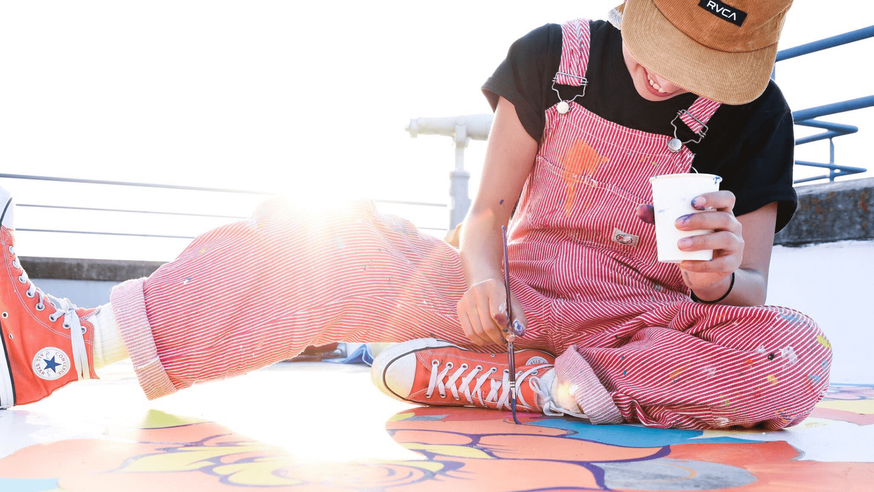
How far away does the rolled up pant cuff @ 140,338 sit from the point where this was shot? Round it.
About 106 cm from the camera.
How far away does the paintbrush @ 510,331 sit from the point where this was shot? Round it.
About 106 cm from the camera.
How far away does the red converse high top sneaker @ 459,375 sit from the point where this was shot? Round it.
About 117 cm from the camera.
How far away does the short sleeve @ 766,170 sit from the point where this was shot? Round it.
About 115 cm from the camera.
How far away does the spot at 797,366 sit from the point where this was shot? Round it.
About 104 cm from the camera.
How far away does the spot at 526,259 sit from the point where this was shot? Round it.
About 126 cm from the camera.
